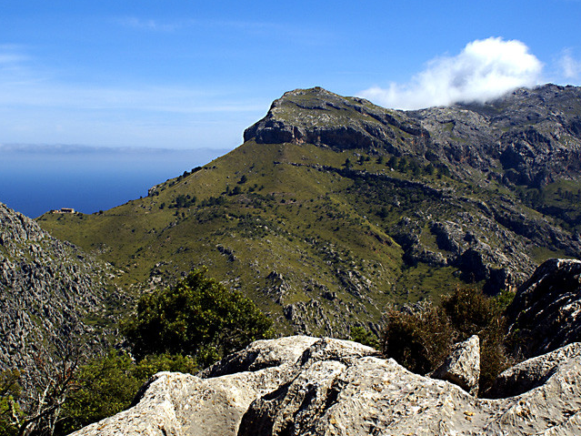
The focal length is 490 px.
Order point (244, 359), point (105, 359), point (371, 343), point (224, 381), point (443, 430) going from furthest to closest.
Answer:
point (371, 343) → point (105, 359) → point (244, 359) → point (224, 381) → point (443, 430)

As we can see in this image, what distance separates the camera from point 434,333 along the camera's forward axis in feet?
69.7

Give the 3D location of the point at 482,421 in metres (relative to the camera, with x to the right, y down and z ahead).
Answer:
(4.38, 4.75, 12.08)

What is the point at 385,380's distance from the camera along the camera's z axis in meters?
13.8

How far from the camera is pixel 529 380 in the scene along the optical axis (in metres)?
13.7

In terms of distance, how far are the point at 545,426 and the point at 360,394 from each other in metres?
4.01

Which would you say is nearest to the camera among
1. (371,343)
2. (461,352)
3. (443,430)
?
(443,430)

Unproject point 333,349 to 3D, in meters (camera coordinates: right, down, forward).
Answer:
(1.63, 5.31, 20.18)

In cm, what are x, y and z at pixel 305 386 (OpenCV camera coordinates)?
(38, 508, 1494)

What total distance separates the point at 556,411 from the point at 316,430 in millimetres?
5320

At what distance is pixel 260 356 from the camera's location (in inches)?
901

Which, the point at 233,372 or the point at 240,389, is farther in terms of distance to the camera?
the point at 233,372

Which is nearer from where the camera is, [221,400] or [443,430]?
[443,430]

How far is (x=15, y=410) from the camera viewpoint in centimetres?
2554

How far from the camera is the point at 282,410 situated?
47.8 feet

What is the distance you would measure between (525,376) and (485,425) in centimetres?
269

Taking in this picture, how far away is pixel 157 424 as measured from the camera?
553 inches

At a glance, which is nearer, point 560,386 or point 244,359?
point 560,386

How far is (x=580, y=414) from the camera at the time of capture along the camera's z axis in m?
11.5

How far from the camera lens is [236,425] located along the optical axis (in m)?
17.8

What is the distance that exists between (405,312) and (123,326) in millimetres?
31344

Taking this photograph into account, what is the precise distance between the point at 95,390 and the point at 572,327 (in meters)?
24.1

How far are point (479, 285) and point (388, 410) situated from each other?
18.5 meters
